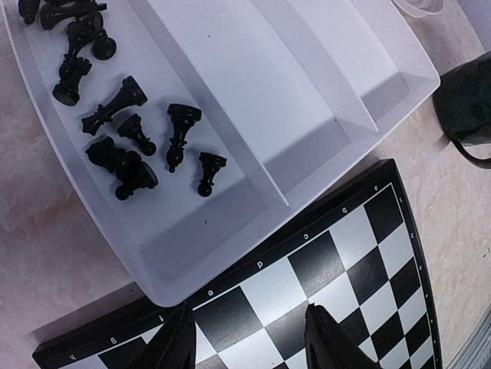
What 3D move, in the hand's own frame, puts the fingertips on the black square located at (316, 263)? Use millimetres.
right by 42, down by 24 and forward by 57
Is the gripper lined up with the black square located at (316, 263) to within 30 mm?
no
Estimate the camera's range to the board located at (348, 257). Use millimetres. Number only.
163
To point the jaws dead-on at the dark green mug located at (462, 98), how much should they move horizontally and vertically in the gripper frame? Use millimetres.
right by 202 and up by 78
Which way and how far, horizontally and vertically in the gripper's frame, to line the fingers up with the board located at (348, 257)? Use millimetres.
right by 65 and down by 26
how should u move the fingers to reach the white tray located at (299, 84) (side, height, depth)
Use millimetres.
right by 37, up by 72 and forward by 127
